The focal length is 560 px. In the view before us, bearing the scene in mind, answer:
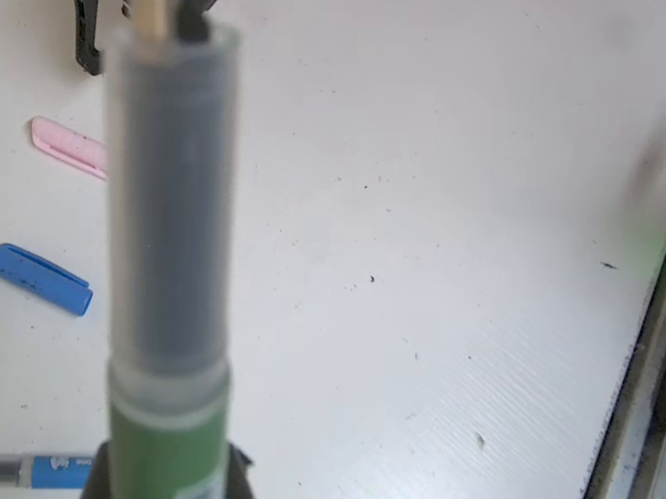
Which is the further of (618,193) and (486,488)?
(618,193)

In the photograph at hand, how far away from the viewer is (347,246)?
34.2 centimetres

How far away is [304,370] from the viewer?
0.999 ft

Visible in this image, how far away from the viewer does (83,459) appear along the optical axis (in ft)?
0.789

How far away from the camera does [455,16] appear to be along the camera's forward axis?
45.8cm

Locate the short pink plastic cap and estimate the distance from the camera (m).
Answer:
(65,148), 0.293 m

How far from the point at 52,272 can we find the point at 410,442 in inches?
7.54

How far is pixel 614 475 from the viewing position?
34.7 cm

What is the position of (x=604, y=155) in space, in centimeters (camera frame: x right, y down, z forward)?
(17.4, -6.4, 44.6)

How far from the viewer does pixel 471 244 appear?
374 millimetres

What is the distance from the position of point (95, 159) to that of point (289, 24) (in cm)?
17.6

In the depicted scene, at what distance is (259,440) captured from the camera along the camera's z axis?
28.3 cm

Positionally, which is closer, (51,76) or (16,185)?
(16,185)

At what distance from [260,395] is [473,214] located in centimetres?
17.5

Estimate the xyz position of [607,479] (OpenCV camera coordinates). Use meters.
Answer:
(0.124, 0.100, 0.345)

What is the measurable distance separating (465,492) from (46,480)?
0.194 metres

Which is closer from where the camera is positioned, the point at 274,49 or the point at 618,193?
the point at 274,49

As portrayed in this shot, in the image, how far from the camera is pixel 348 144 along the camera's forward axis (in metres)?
0.372
